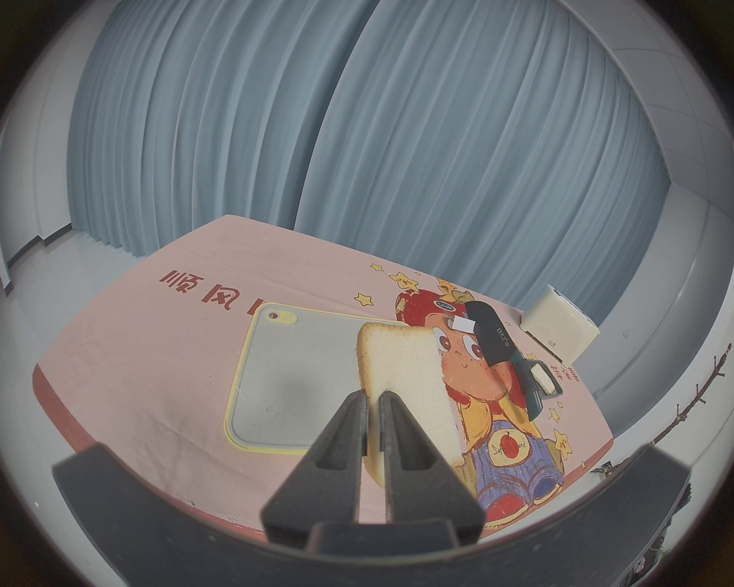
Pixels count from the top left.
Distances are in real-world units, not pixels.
The segment joining the spot at (221, 200) and the spot at (212, 143) has a length of 328 millimeters.
The segment joining the spot at (208, 269) and the spot at (400, 187) has a length of 885 millimeters.
The segment joining the spot at (411, 333) and the spot at (343, 308) has a length of 250 millimeters.
From where the picture was taken, the spot at (221, 200) is about 902 millimeters away.
The spot at (248, 277) lies at roughly 317 millimeters from the camera.
